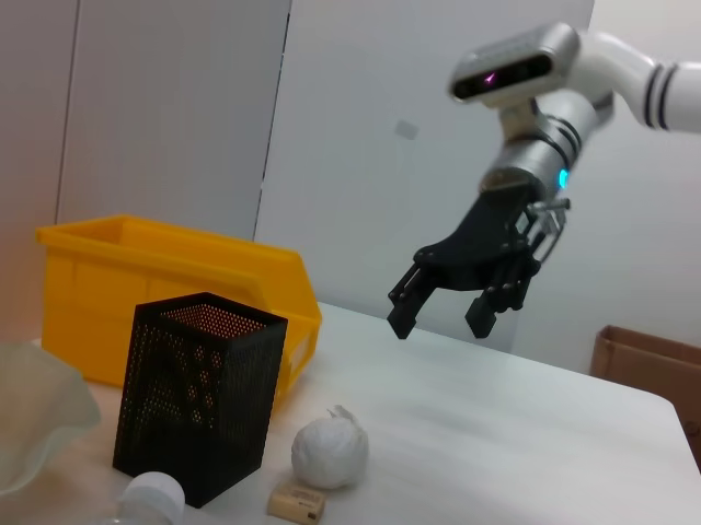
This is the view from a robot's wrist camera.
For my depth test, please say which of pixel [592, 172] and pixel [555, 401] is the farther object. Answer: Pixel [592, 172].
Say how far pixel [592, 172] is from pixel [505, 391]. Answer: About 191.7 centimeters.
From this vantage point, how far off is pixel [219, 196]? Answer: About 89.2 centimeters.
Tell me the distance between the camera and pixel [492, 400]. Answer: About 69.7 centimeters.
What depth does the camera see pixel [632, 184] at? Answer: About 241.9 centimeters.
